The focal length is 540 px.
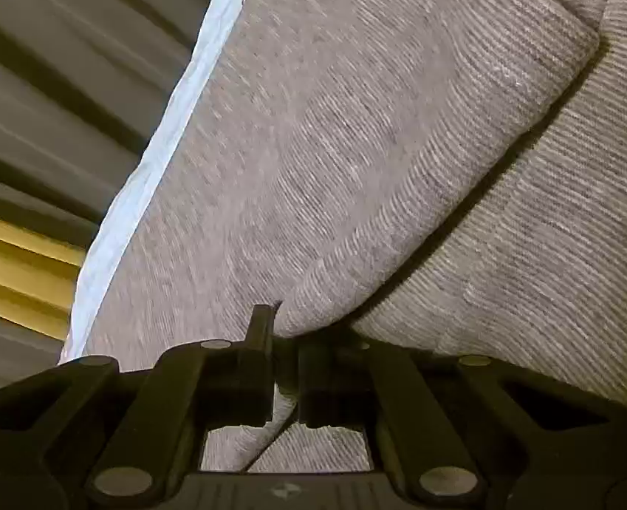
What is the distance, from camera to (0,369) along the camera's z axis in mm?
1062

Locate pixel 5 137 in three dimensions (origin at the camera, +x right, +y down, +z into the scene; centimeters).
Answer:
(-58.0, -20.8, 90.0)

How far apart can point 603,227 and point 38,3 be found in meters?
1.02

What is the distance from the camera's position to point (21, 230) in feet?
3.04

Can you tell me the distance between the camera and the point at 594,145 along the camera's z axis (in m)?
0.09

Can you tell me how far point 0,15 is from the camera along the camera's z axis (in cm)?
80.0

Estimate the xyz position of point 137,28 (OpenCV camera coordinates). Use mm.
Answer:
(-327, -416, 923)

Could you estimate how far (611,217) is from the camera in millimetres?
83

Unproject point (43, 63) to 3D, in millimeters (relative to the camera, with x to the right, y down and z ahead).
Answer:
(-496, -341, 877)

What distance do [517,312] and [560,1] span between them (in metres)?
0.06

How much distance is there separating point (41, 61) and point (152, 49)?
215 mm

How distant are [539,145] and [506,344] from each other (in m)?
0.04

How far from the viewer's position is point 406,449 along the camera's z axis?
6.5cm

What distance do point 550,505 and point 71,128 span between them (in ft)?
3.46

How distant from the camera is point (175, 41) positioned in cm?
96.3

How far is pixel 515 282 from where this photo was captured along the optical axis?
98mm

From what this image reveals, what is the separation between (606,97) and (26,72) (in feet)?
3.34

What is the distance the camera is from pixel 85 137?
3.182ft
